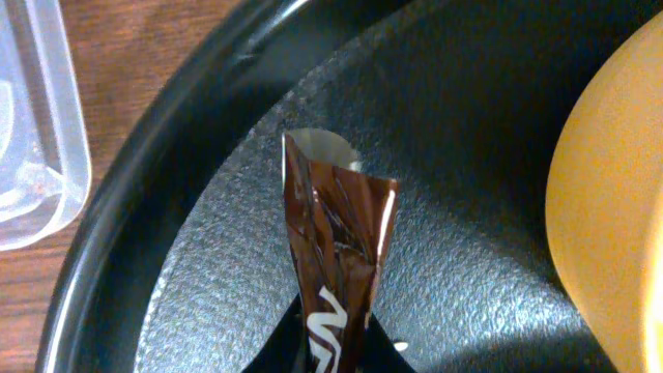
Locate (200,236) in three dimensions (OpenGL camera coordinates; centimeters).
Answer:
(-3.8, -1.4, -9.8)

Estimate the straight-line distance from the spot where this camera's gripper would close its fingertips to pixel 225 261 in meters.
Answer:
0.03

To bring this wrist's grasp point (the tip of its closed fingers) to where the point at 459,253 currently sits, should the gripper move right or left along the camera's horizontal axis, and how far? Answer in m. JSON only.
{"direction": "right", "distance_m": 0.037}

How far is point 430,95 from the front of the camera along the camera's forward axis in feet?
0.28

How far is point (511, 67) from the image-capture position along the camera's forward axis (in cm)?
8.4

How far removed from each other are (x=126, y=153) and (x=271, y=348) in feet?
0.19

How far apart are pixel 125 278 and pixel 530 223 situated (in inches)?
4.50

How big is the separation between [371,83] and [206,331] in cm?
8.9

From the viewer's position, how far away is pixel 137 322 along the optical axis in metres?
0.10

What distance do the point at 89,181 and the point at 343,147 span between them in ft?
0.25

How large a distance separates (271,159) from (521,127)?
66 mm

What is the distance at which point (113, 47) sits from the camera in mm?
94

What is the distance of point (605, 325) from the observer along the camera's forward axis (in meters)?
0.06

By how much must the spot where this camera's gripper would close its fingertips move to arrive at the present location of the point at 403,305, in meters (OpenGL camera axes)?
(0.022, -0.001, -0.004)

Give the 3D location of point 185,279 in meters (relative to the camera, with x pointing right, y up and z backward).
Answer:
(-0.044, -0.028, -0.101)

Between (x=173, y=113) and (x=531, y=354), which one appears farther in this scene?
(x=531, y=354)

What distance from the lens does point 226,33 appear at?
0.07 meters

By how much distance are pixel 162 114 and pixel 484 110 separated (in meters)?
0.08

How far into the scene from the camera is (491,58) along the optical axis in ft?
0.28

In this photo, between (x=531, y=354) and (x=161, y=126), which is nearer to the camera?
(x=161, y=126)

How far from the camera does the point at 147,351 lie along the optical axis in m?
0.11

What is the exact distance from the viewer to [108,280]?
9.1cm

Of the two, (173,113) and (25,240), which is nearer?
(173,113)

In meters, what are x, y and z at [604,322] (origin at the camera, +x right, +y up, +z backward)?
(0.051, -0.025, -0.063)
